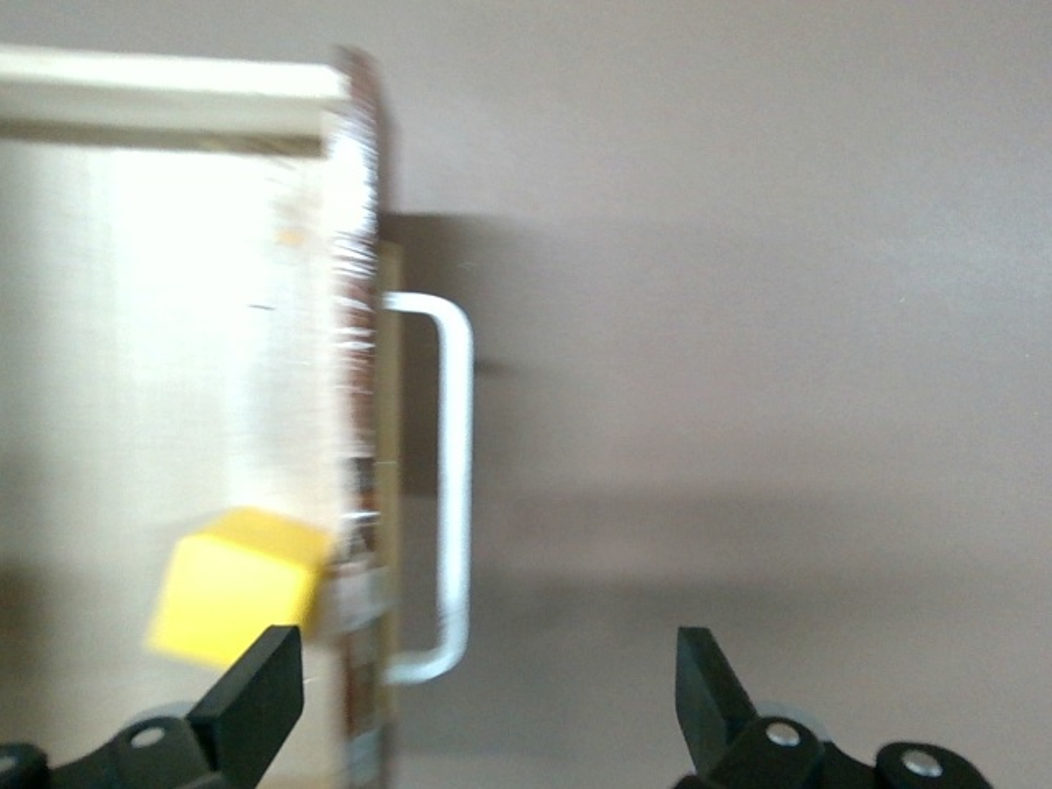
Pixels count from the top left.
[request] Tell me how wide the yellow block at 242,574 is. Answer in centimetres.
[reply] 5.9 cm
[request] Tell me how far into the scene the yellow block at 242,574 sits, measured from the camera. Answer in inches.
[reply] 9.8 in
